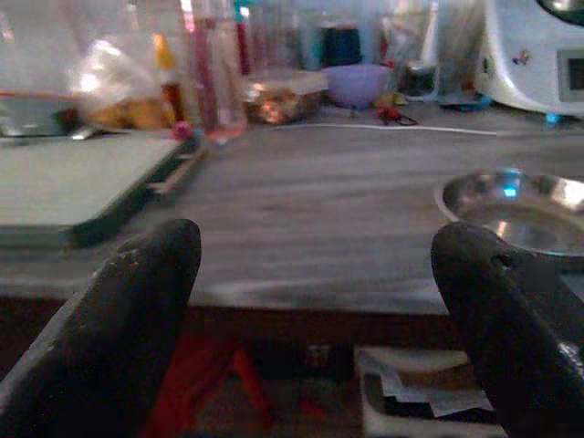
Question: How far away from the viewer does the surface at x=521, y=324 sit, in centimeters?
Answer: 6.5 centimeters

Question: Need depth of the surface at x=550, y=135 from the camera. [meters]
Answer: 0.485 meters

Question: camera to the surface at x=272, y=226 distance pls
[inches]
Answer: 12.8 inches

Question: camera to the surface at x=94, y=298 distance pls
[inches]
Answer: 2.5 inches

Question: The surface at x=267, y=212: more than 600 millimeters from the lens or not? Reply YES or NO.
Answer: NO

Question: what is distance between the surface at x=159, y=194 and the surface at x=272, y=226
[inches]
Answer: 5.6 inches

